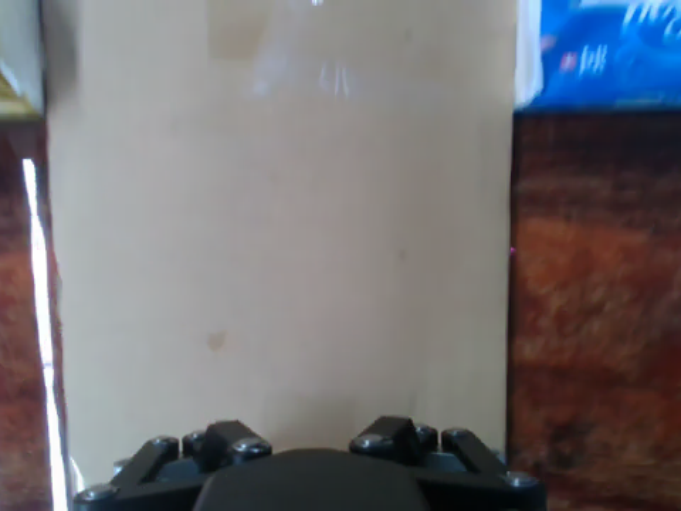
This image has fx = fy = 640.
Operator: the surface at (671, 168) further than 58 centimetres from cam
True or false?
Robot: False
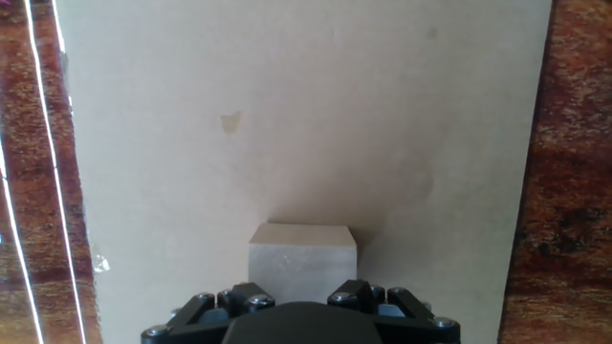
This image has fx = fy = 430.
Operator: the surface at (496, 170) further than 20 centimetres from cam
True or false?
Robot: True
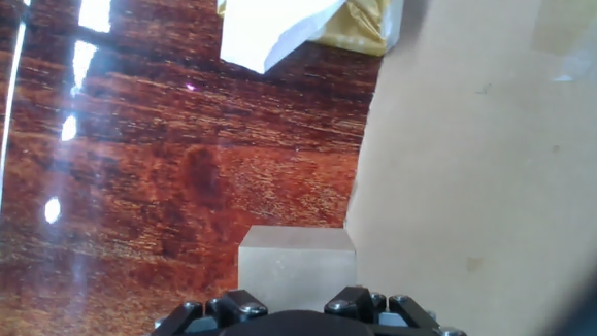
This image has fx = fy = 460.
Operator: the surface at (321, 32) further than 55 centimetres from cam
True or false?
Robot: False
